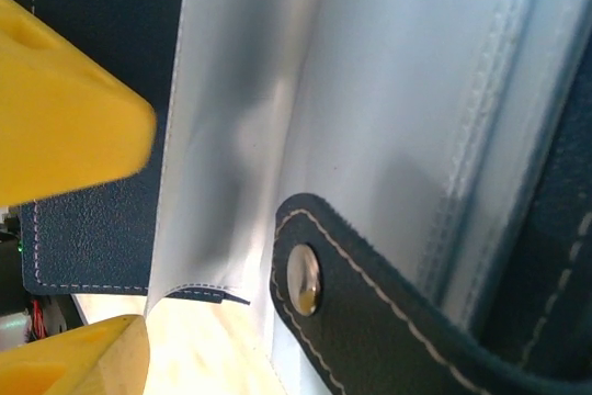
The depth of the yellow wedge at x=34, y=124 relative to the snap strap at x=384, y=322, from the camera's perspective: farther.
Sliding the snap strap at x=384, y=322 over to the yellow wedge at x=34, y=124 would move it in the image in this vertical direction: up.
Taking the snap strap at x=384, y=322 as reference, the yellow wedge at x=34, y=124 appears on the left side in the photo.
